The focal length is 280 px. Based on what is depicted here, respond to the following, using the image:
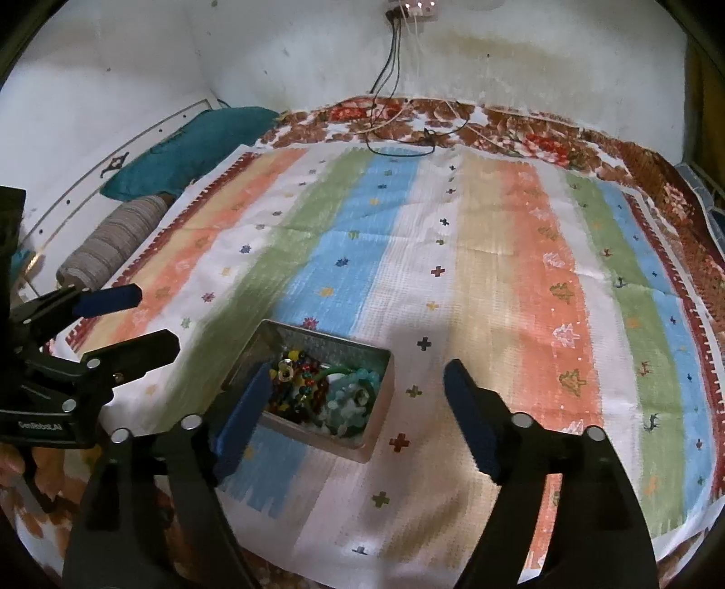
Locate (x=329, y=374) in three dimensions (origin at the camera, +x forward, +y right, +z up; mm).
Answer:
(291, -35, -84)

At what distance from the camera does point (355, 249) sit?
0.43 meters

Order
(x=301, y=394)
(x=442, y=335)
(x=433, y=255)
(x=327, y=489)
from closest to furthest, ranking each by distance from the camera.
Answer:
1. (x=327, y=489)
2. (x=301, y=394)
3. (x=442, y=335)
4. (x=433, y=255)

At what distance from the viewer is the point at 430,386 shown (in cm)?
27.4

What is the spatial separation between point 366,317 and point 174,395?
274mm

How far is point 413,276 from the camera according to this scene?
377 mm

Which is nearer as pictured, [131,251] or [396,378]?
[396,378]

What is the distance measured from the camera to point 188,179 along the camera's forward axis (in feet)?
2.24

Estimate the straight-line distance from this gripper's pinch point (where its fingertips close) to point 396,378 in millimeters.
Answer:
170

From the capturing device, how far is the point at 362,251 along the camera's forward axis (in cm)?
42.5

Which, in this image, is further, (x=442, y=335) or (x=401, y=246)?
(x=401, y=246)

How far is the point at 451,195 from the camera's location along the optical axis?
1.641ft

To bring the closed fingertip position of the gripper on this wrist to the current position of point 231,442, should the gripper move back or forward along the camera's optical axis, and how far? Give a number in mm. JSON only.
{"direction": "back", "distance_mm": 61}

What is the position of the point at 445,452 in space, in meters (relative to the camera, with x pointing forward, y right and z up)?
(0.223, 0.078, -0.147)

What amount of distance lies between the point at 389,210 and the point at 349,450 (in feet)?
1.34

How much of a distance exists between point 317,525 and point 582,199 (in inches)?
30.02

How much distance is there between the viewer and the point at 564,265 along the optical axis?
14.01 inches

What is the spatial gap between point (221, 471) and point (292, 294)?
1.094ft

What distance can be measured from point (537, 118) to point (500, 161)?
36.9cm

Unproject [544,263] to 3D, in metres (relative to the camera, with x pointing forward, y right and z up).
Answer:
(0.362, 0.282, 0.050)

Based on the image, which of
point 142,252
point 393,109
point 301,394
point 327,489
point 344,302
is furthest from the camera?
point 393,109

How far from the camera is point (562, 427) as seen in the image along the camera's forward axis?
21.4cm

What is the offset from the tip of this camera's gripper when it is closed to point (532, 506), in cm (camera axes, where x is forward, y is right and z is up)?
(-8.7, 3.9, -1.3)

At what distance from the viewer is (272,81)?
88.3 cm

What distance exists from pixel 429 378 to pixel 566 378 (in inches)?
6.66

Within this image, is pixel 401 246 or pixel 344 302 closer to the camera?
pixel 344 302

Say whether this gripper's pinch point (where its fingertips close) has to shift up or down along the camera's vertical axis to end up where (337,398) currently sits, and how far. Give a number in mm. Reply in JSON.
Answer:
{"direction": "down", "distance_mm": 69}
